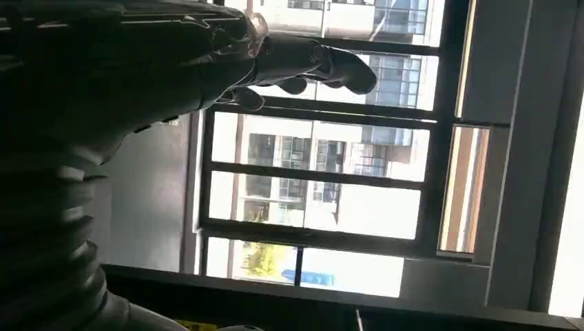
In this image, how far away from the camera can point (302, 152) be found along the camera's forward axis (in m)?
2.788

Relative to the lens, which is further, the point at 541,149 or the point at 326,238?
the point at 326,238

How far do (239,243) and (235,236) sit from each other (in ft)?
0.372

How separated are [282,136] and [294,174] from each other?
37.8cm

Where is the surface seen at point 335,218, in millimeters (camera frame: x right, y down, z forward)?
(362, 491, 2761)

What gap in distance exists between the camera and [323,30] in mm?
2715

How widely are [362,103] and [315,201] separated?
1004mm

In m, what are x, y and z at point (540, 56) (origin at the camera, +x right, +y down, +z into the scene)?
(1.699, -0.762, 2.030)

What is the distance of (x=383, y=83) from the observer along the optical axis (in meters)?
2.659

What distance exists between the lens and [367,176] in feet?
8.842

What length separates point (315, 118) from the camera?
273.3cm

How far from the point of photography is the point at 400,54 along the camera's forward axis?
2612mm

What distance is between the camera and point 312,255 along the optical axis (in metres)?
2.730

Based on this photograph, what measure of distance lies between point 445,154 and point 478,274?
3.397 feet

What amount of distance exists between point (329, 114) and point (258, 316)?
2382mm

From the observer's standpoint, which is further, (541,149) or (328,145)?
(328,145)

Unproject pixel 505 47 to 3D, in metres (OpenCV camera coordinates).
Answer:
(1.679, -0.957, 2.344)

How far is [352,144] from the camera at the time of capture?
2.706 meters

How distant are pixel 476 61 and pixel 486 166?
86.7cm

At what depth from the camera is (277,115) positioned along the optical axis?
2791 millimetres
